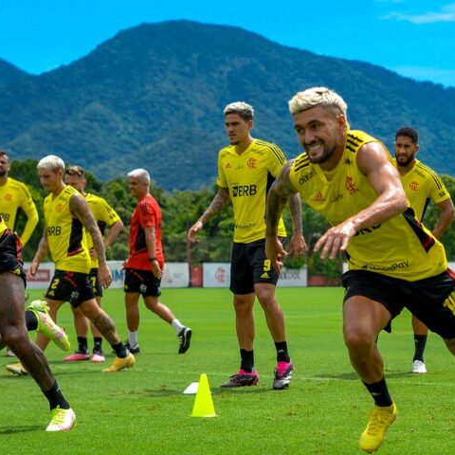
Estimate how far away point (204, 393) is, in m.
8.57
